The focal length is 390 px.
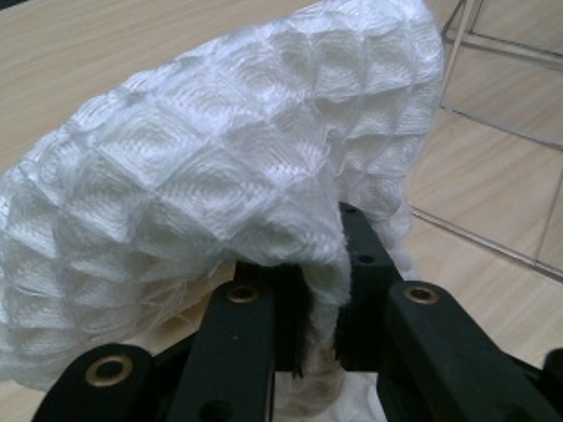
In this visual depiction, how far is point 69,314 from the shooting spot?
0.290ft

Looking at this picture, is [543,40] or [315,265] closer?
[315,265]

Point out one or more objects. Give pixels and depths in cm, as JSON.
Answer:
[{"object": "cloth", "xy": [190, 178], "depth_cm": 7.2}]

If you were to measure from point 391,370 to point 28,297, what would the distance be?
0.260 ft

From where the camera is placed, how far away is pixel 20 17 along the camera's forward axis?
316 millimetres

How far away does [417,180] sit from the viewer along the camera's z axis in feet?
0.677

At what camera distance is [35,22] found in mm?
310

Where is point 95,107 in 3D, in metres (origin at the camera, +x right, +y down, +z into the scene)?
(-0.040, -0.022, 0.083)

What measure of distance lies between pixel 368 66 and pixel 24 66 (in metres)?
0.290

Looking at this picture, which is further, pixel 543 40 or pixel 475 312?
pixel 543 40

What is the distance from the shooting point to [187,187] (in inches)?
2.85

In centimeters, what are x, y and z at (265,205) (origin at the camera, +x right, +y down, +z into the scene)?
(-0.3, -0.1, 7.3)

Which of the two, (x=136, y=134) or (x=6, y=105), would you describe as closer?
(x=136, y=134)

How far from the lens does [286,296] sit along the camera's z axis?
8.4cm

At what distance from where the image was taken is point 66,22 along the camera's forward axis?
0.308 meters

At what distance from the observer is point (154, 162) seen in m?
0.072

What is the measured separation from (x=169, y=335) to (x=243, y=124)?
0.411 feet
